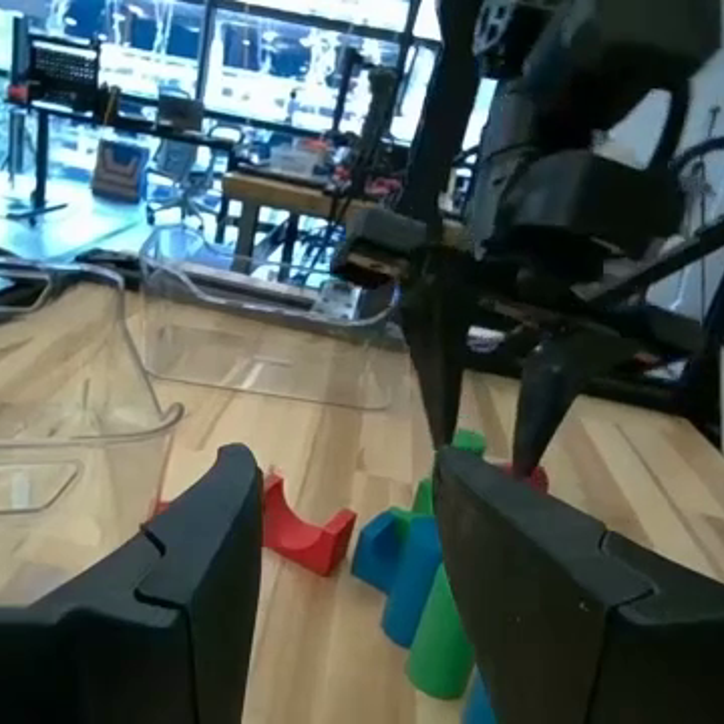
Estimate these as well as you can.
Up or down: which image direction moves the gripper away from the green cylinder near (439, 662)?
Answer: Up.
What's the horizontal direction, as seen in this image, that the green cylinder near (439, 662) should be moved to line up with the gripper?
Answer: Left.
Answer left or right: which side of the hand is the blue cylinder near (423, 552) on in the photo?
Answer: Right.
Vertical direction only, in the image: which way is the green cylinder near (439, 662) from the blue cylinder near (423, 552), up or down?
Answer: Down.
If the camera-carrying gripper advances 8 cm, do the fingertips travel past the point even with the blue cylinder near (423, 552)?
Answer: No.
